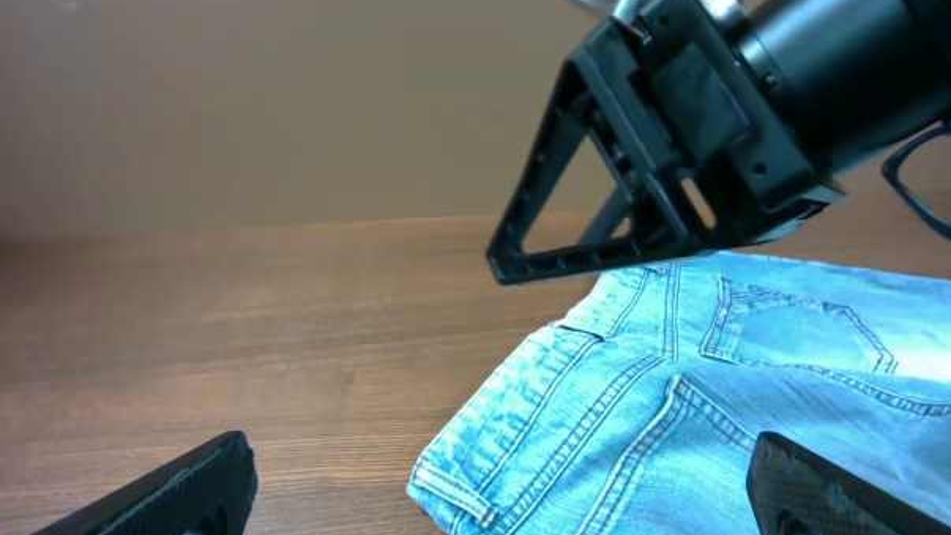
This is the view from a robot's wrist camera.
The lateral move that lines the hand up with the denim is 0.168 m right.
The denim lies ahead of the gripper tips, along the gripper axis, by 0.253 m.
